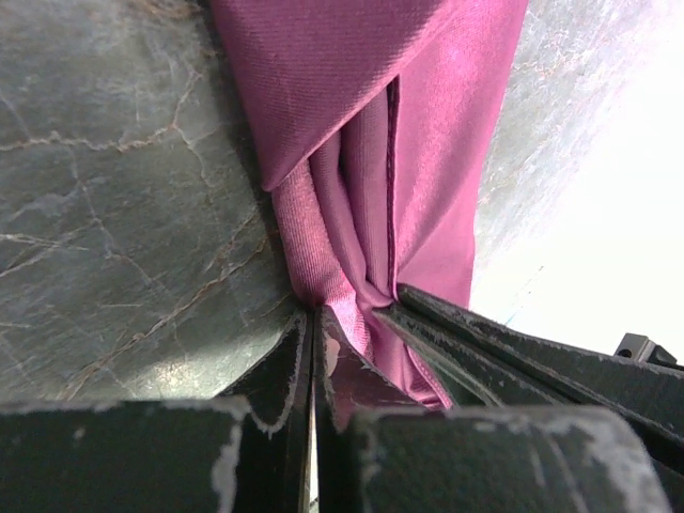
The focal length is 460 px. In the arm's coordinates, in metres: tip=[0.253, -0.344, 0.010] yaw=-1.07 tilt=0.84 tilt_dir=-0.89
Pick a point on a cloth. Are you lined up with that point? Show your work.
Cloth: pixel (372, 79)
Spot straight below the gripper: (305, 311)
Offset right in the picture: about -0.005 m (measured parallel to the ground, though from here the point appears right of the landing spot)
Offset up in the picture: about 0.083 m
Picture right, in the arm's axes = (cos(yaw), sin(yaw)) = (cos(-1.07), sin(-1.07)) = (0.480, -0.877)
Picture up, in the arm's axes = (-sin(yaw), cos(yaw)) = (0.877, 0.480)
Move = offset right * picture right + offset up * picture up = -0.005 * (0.480, -0.877) + 0.083 * (0.877, 0.480) = (0.070, 0.044) m
New position = tip + move = (0.253, -0.344) + (0.070, 0.044) = (0.323, -0.300) m
Distance to move = sqrt(0.070^2 + 0.044^2) = 0.083 m
Lined up (within 0.02 m)? 0.083 >= 0.02, so no
